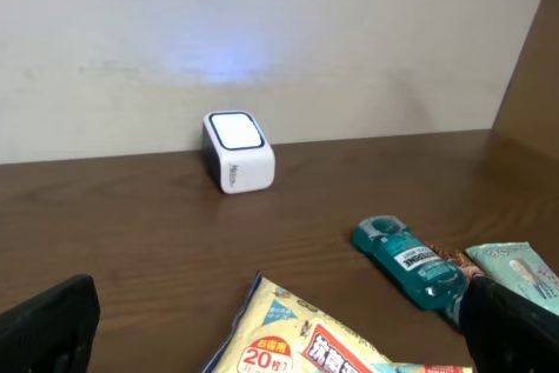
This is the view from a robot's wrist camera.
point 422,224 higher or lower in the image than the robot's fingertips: higher
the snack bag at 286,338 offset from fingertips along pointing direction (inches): 5
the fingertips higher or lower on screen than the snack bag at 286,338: higher
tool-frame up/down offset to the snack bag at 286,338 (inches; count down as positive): 7
